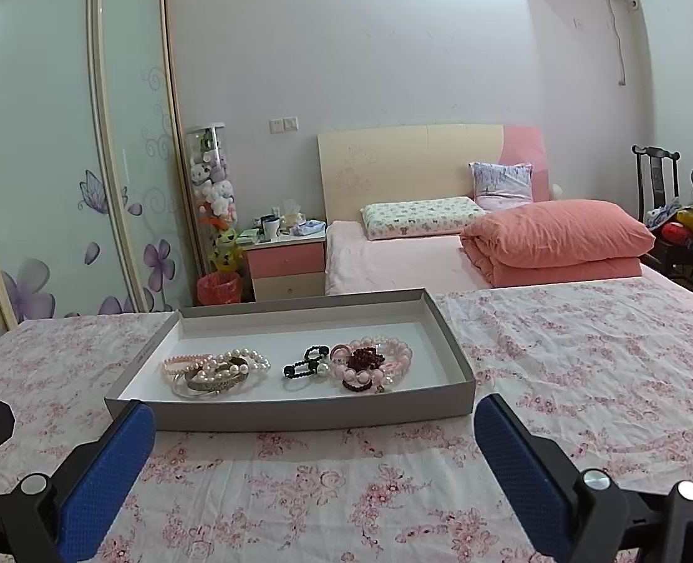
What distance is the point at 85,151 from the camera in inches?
50.12

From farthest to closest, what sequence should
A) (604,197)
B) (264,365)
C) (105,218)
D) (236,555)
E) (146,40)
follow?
1. (604,197)
2. (146,40)
3. (105,218)
4. (264,365)
5. (236,555)

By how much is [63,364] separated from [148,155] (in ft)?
5.742

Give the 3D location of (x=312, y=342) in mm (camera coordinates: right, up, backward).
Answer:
(-38, -70, -437)

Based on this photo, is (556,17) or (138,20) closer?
(138,20)

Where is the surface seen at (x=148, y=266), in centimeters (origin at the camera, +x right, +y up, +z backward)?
(-99.9, 8.2, -176.5)

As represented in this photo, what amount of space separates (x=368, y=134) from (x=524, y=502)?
232.9 cm

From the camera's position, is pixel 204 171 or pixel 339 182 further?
pixel 339 182

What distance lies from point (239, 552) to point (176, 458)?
4.39 inches

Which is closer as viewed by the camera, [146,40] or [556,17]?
[146,40]

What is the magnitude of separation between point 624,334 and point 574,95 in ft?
8.573

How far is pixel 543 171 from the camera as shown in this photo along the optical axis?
2228mm

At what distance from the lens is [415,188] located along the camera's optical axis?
7.518 ft

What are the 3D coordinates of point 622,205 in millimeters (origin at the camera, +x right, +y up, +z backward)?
(2183, 603, -2410)

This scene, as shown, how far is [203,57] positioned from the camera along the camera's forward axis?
2.039 metres

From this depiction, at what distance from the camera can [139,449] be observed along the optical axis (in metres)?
0.086

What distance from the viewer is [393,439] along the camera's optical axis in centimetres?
28.2

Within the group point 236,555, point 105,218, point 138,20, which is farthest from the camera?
point 138,20

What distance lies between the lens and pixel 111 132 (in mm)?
1408

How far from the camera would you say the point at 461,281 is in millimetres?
1388

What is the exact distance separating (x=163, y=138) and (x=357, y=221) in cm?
129.5

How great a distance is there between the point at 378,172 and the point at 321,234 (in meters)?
0.530

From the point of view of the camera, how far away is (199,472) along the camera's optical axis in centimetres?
25.4
